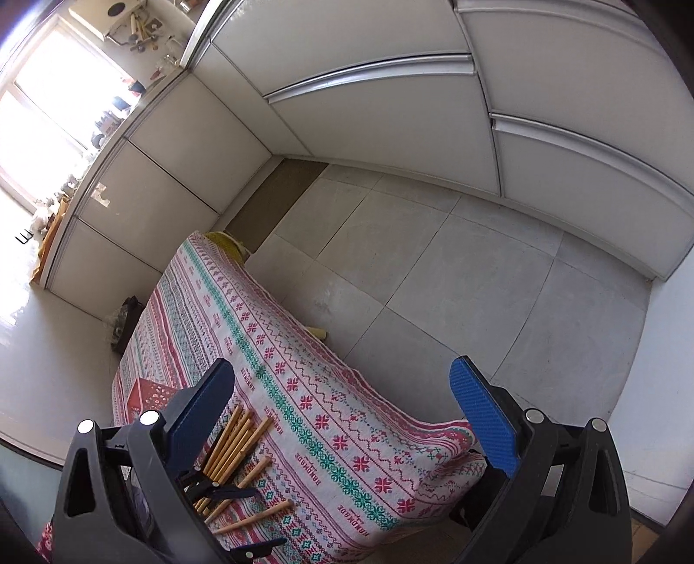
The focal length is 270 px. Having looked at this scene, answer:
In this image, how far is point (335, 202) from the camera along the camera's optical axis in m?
0.901

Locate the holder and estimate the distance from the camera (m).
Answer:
[148, 397], 0.281 m

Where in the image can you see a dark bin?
(126, 313)

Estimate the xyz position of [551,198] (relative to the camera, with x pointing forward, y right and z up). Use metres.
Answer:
(0.371, 0.398, 0.168)

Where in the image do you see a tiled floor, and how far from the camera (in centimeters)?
(434, 282), 59.0 centimeters

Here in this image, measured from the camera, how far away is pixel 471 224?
0.600 meters

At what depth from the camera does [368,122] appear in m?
0.569

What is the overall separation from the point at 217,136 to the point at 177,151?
7.88 inches

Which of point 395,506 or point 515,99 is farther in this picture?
point 515,99

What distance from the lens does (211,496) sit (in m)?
0.204

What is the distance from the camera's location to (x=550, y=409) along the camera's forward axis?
0.346 m

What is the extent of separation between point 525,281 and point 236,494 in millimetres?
628

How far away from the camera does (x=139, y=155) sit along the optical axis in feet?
2.579

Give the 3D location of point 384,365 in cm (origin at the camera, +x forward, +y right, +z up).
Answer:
(56.6, 9.4, -17.3)

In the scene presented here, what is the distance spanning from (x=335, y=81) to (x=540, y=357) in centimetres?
72.8

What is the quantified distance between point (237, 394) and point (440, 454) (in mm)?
254

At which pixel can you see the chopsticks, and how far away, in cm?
(237, 451), 26.6 cm

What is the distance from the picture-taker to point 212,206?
1.136m

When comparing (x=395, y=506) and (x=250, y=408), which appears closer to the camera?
(x=395, y=506)

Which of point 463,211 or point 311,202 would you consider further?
point 311,202

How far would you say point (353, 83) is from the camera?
45.5cm
